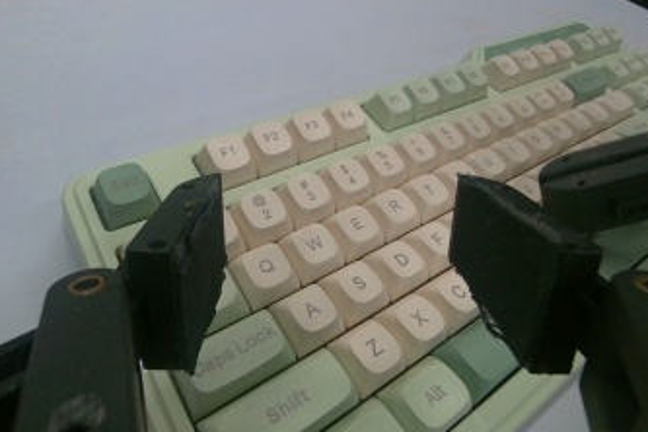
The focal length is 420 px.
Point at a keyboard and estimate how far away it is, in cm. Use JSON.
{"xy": [351, 347], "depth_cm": 12.2}
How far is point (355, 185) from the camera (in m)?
0.159
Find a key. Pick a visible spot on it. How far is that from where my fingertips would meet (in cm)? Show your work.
Where the fingertips would meet: at (333, 206), depth ≈ 11.2 cm
Key: at (306, 312), depth ≈ 12.6 cm
Ahead = object depth − fingertip depth = 12.6 − 11.2 = 1.4 cm
Right of the fingertips ≈ -0.7 cm
Down from the fingertips ≈ 3.2 cm
Distance = √(ahead² + right² + down²) = √(1.4² + (-0.7)² + 3.2²) = 3.6 cm
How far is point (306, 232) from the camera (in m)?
0.144
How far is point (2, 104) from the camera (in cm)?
20.9
